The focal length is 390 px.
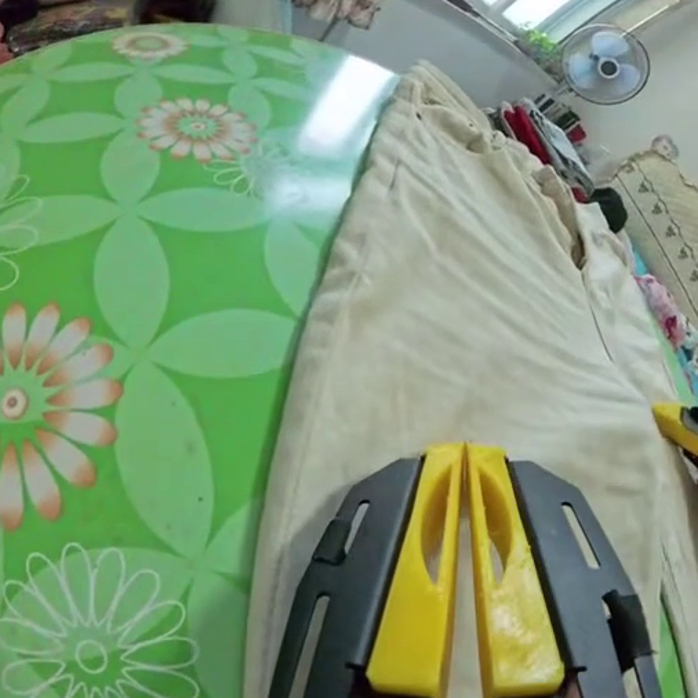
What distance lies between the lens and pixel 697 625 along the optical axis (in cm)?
21.6

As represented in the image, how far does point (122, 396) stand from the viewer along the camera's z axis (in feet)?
0.482

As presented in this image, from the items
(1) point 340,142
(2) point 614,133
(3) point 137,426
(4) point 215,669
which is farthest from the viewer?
(2) point 614,133

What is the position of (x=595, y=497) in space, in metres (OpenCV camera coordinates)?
(0.174, 0.100, 0.222)

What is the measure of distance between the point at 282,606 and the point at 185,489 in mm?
58

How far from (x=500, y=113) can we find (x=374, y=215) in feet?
4.280

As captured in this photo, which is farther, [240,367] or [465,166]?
[465,166]

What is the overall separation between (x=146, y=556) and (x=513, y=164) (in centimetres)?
48.7

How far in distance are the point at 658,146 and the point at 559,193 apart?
9.661 feet

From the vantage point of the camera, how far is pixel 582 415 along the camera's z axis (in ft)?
0.848

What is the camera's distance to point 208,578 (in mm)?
125

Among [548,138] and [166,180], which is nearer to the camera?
[166,180]

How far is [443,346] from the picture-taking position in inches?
9.30

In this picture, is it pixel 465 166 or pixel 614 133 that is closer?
pixel 465 166

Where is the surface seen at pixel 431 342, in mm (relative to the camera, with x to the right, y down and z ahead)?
(49, -4, 234)

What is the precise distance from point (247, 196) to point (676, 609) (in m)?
0.486

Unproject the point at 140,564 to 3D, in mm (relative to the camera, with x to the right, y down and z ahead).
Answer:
(-80, 70, 117)

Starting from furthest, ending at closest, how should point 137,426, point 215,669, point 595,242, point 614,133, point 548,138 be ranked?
1. point 614,133
2. point 548,138
3. point 595,242
4. point 137,426
5. point 215,669

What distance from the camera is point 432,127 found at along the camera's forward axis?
0.386 m

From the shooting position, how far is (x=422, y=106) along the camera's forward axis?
397 mm

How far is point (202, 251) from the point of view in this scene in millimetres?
201

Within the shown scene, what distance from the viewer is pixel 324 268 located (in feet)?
0.770

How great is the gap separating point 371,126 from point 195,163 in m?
0.203
